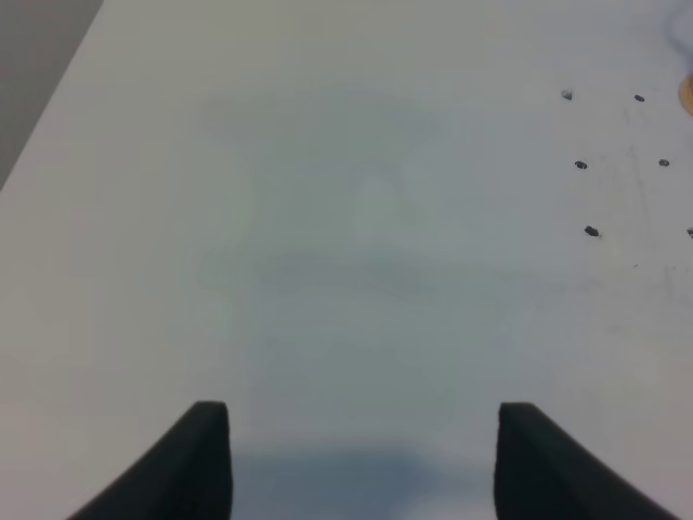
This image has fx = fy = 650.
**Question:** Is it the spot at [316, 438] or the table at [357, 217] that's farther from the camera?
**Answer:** The table at [357, 217] is further away.

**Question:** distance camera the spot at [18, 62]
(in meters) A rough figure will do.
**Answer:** 0.46 meters or so.

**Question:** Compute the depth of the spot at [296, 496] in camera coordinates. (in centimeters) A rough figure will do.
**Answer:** Approximately 28 centimeters.

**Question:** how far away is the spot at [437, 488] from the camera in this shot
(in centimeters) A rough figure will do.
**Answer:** It's about 29 centimeters away.

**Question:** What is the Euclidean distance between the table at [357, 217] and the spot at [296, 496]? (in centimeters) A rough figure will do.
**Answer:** Around 16 centimeters.

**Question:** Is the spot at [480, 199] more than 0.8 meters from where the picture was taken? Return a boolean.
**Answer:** false

